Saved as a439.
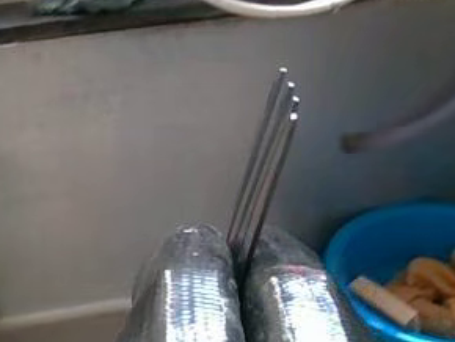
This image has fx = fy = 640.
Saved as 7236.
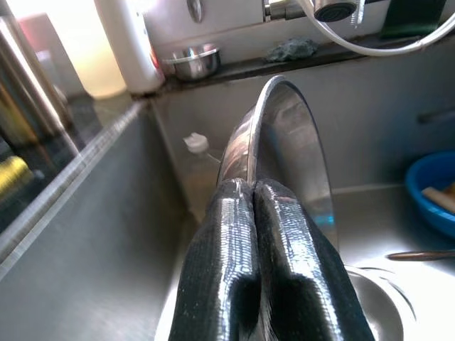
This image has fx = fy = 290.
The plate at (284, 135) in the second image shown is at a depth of 21.4 cm.
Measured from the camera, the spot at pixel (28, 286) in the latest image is 18.2 cm away.
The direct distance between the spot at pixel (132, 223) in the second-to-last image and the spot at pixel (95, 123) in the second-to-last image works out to 8.4 cm.
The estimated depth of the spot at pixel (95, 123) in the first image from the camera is 41.4 cm.
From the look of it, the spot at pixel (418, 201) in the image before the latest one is 51.4 cm from the camera.
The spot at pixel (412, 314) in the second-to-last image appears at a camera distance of 39.8 cm.
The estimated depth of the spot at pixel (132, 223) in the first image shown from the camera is 45.6 cm.
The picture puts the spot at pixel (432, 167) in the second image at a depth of 42.2 cm.
